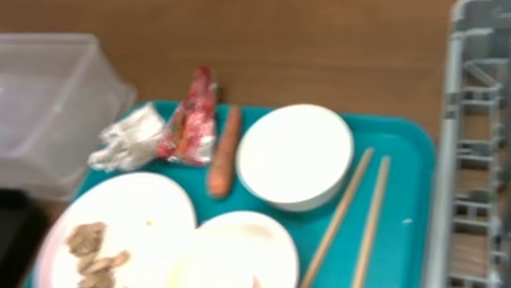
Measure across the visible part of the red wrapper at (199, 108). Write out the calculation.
Real size ≈ 12.1 cm
Edge pixels: (181, 163), (211, 73)
Size in the image = √((211 - 181)² + (163 - 73)²) = 95 px
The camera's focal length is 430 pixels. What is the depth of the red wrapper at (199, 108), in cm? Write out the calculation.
Depth = focal length × real size / size in the image = 430 × 12.1 / 95 = 54.8 cm
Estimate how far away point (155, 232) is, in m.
0.474
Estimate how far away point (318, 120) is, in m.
0.468
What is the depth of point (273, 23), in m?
0.649
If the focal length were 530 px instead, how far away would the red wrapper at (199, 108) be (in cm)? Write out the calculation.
Depth = focal length × real size / size in the image = 530 × 12.1 / 95 = 67.5 cm
